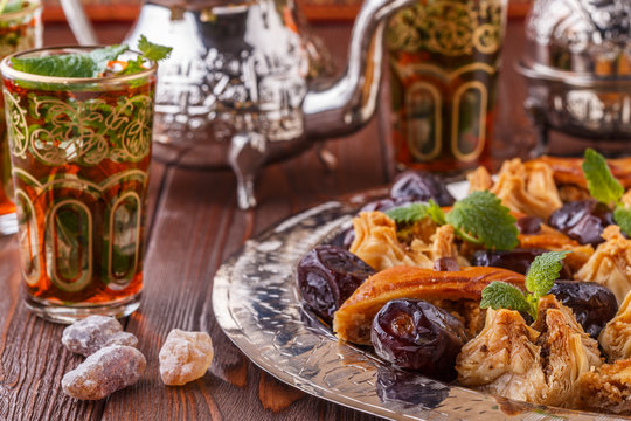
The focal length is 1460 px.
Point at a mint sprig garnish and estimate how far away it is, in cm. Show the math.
Position in the image: (90, 61)
Opposite edges: (14, 68), (170, 53)
Span in the image = √((170 - 14)² + (68 - 53)²) = 157 px
Actual span ≈ 6.8 cm
Distance = focal length · actual span / span in the image = 1460 · 6.8 / 157 = 63.2 cm
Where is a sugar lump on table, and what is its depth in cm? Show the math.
Position in the image: (104, 372)
Opposite edges: (63, 391), (144, 356)
Span in the image = √((144 - 63)² + (391 - 356)²) = 88 px
Actual span ≈ 3.5 cm
Distance = focal length · actual span / span in the image = 1460 · 3.5 / 88 = 58.1 cm
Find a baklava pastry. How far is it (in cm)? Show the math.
Position in the image: (413, 288)
Opposite edges: (333, 318), (522, 276)
Span in the image = √((522 - 333)² + (318 - 276)²) = 194 px
Actual span ≈ 7.8 cm
Distance = focal length · actual span / span in the image = 1460 · 7.8 / 194 = 58.7 cm
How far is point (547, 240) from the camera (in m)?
0.648
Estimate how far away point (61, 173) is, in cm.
63.2
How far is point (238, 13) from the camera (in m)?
0.792
